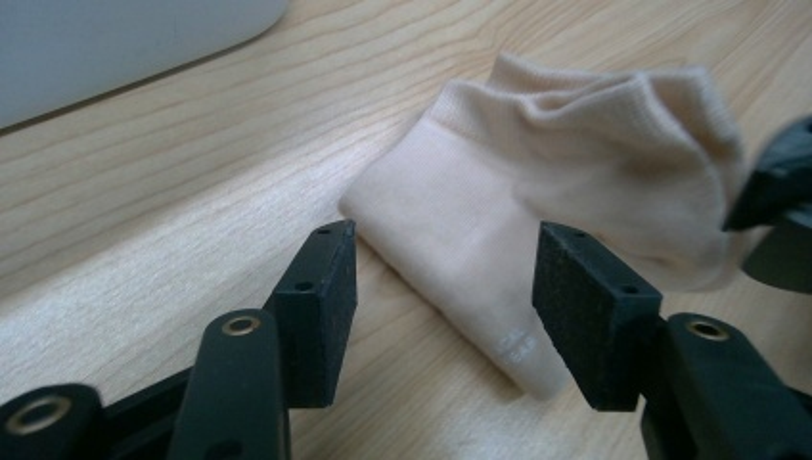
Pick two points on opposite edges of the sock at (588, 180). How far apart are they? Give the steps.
True size ≈ 8.3 cm
Edges: (420, 294), (718, 94)
Size in the image = √((718 - 420)² + (294 - 94)²) = 359 px
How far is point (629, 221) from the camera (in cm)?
10.3
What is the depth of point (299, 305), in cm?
6.7
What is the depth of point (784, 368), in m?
0.15
